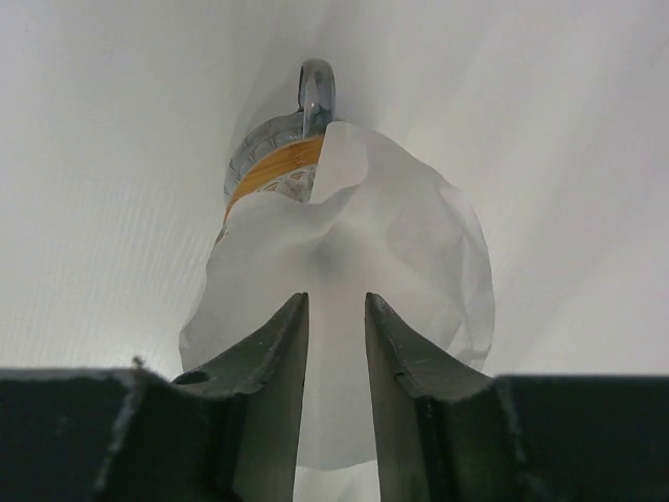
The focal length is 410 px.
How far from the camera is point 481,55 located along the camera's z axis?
10.90 inches

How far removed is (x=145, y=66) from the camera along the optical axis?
25.3 cm

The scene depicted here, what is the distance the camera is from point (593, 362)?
389mm

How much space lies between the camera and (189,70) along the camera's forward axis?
0.257 m

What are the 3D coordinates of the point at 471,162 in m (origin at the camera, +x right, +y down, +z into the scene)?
(0.098, -0.068, 0.303)

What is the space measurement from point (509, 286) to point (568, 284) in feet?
0.181

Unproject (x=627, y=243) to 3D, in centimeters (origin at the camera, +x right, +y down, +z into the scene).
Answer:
(24.7, -0.9, 34.6)

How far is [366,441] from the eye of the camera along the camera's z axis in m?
0.153

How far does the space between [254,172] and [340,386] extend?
10.3cm

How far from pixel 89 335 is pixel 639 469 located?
14.14 inches

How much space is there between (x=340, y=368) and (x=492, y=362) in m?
0.255

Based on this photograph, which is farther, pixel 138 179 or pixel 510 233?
pixel 510 233

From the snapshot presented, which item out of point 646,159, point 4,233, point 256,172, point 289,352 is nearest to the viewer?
point 289,352

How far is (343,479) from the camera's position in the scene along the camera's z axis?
15.90 inches

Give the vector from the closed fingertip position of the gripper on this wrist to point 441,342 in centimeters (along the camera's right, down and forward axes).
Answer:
(4.0, 1.7, 0.4)

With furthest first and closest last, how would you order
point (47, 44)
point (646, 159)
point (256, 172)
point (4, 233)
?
point (646, 159) > point (4, 233) > point (47, 44) > point (256, 172)

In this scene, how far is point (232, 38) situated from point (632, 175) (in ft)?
1.044

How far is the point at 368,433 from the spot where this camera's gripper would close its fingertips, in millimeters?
53

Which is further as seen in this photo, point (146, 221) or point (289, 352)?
point (146, 221)

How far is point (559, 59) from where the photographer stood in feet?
0.932

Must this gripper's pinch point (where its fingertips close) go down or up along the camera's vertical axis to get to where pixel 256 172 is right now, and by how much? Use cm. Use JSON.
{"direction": "up", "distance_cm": 5.5}

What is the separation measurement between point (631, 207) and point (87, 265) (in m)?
0.428

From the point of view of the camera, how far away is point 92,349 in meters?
0.318

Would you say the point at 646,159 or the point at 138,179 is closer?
the point at 138,179

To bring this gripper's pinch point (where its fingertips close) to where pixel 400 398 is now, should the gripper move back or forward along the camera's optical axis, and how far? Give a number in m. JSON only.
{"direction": "back", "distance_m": 0.084}

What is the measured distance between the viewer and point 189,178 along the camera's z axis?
0.921 ft

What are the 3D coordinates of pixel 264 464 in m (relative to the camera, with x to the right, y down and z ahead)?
(-0.013, 0.036, 0.070)
